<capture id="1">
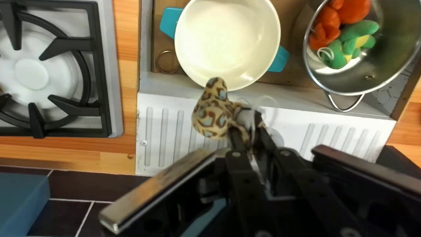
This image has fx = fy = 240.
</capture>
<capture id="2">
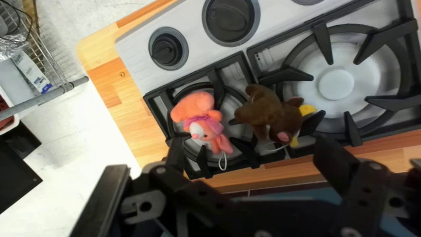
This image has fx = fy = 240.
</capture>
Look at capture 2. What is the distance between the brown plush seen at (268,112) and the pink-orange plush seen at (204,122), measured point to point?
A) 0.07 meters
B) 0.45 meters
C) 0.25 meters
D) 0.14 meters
A) 0.07 meters
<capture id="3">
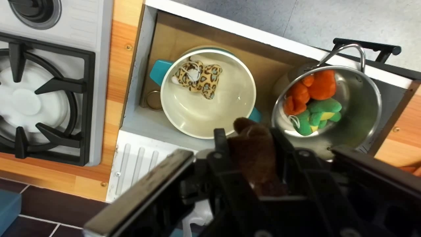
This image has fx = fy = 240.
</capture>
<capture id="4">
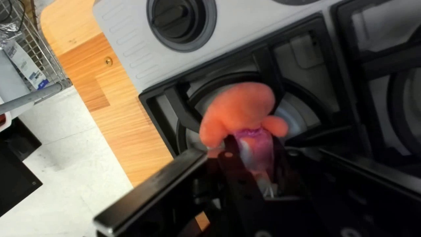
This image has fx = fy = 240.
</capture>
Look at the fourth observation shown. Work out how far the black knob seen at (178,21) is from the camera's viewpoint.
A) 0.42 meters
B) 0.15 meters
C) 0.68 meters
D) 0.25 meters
B) 0.15 meters
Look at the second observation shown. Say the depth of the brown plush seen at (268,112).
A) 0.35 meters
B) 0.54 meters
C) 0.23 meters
C) 0.23 meters
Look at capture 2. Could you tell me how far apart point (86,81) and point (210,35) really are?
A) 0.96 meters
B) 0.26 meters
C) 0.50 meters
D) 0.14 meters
A) 0.96 meters
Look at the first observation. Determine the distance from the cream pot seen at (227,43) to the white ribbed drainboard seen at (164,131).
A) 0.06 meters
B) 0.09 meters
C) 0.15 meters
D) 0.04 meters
C) 0.15 meters
